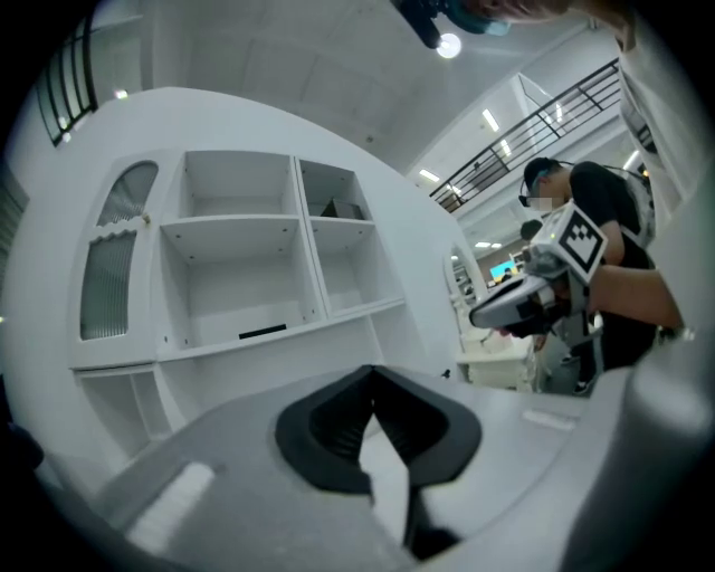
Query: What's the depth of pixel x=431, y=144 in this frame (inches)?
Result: 113.0 in
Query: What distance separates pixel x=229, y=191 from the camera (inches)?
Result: 22.1 in
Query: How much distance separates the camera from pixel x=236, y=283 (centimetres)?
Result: 52.5 cm
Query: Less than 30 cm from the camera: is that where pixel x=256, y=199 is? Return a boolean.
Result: false
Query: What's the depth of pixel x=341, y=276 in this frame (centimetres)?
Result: 76.8 cm
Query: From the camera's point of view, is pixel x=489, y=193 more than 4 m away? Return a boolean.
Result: false
